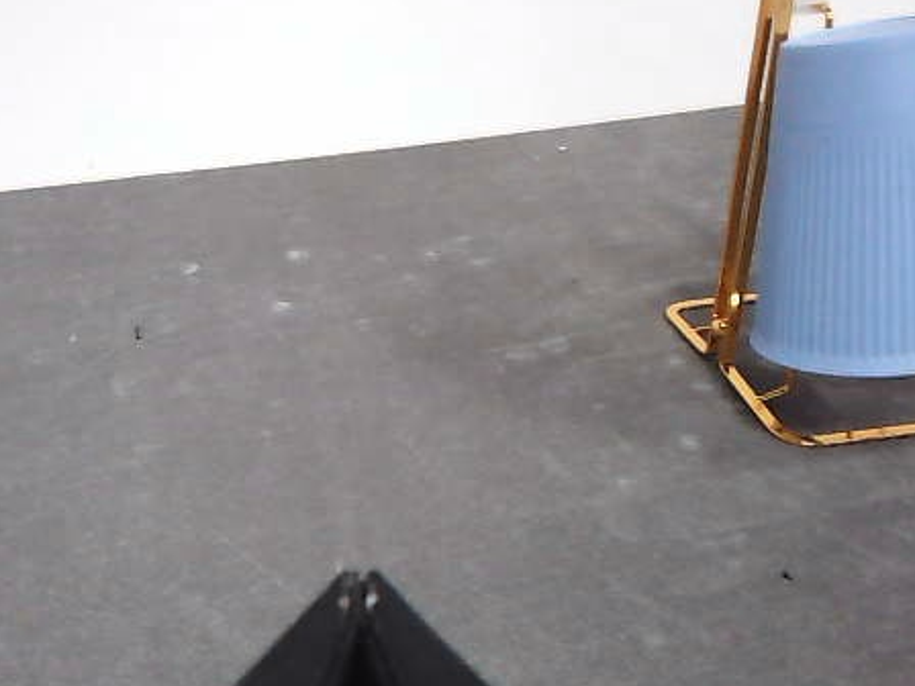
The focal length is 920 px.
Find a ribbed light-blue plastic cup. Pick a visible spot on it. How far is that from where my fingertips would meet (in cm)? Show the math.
Where the fingertips would meet: pixel (357, 603), depth ≈ 13.3 cm
Ribbed light-blue plastic cup: pixel (877, 241), depth ≈ 30.3 cm
Ahead = object depth − fingertip depth = 30.3 − 13.3 = 17.0 cm
Right of the fingertips ≈ 16.9 cm
Down from the fingertips ≈ -8.4 cm
Distance = √(ahead² + right² + down²) = √(17.0² + 16.9² + (-8.4)²) = 25.4 cm
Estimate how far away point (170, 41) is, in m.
0.67
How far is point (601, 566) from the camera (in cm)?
31.1
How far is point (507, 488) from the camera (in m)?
0.35
